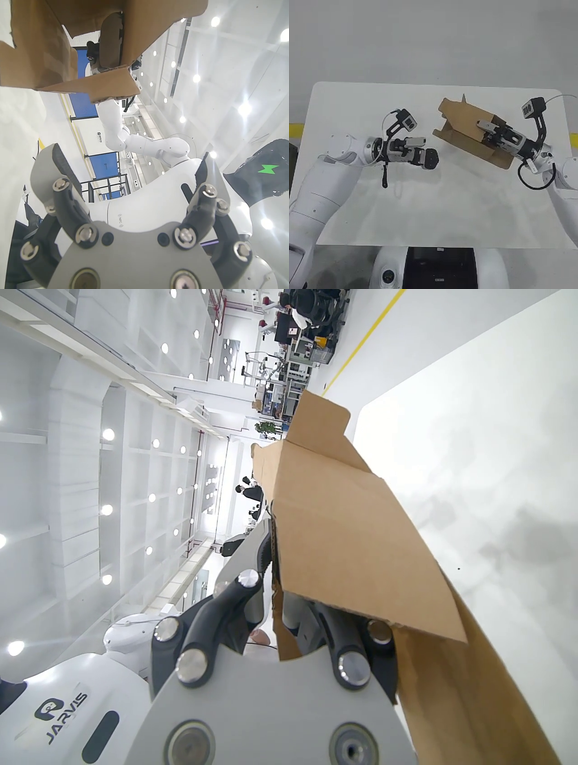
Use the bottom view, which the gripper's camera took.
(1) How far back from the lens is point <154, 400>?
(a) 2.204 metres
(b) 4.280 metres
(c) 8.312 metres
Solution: (b) 4.280 metres
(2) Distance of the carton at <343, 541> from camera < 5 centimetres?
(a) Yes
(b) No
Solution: (b) No
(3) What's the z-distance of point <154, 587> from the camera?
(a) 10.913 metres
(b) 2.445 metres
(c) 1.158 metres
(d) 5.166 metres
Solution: (d) 5.166 metres
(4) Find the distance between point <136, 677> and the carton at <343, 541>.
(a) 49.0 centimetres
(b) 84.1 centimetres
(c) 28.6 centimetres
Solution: (a) 49.0 centimetres
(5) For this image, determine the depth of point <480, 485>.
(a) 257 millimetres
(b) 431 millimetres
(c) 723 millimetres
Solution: (a) 257 millimetres
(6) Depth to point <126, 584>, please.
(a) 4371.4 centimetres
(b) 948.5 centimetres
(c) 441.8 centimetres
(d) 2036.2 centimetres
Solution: (c) 441.8 centimetres
